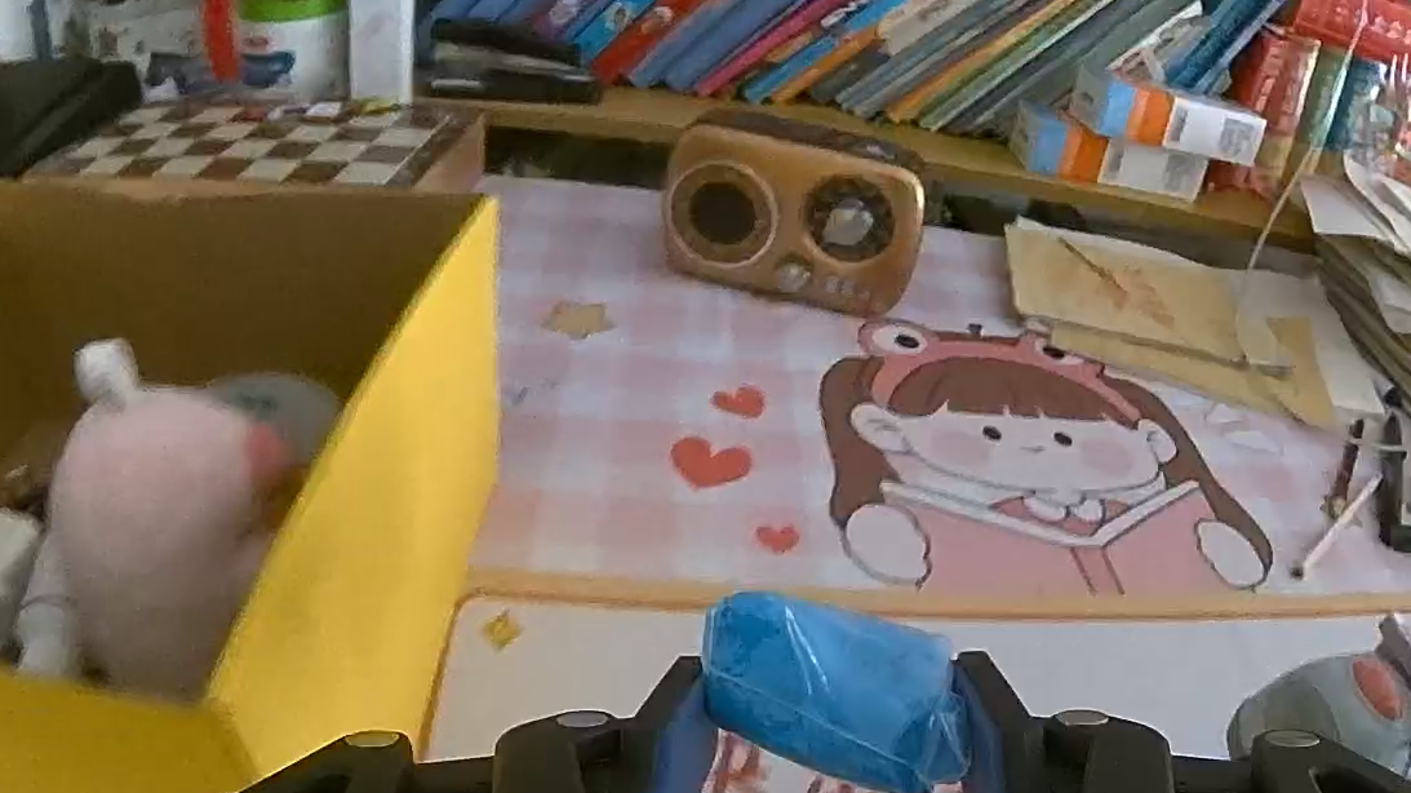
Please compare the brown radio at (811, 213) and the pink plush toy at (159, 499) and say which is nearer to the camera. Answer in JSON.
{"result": "pink plush toy"}
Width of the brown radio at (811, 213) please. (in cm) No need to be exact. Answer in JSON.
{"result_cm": 9}
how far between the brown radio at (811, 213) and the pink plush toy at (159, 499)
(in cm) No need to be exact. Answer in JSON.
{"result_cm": 36}
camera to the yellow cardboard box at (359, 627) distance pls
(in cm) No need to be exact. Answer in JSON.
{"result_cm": 20}
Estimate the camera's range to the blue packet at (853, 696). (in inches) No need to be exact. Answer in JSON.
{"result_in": 5}
